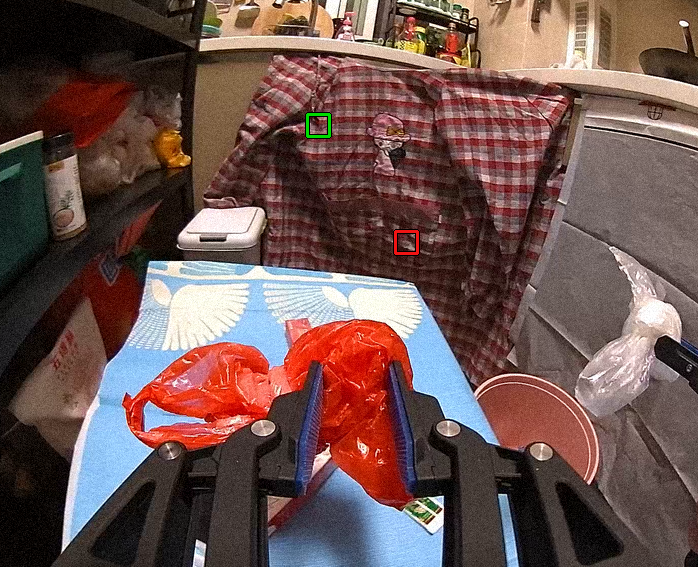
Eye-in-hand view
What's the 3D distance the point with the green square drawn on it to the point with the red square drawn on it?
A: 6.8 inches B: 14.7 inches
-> B
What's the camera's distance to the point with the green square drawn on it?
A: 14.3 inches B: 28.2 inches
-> B
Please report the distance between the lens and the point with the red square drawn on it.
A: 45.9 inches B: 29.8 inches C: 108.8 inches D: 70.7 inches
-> B
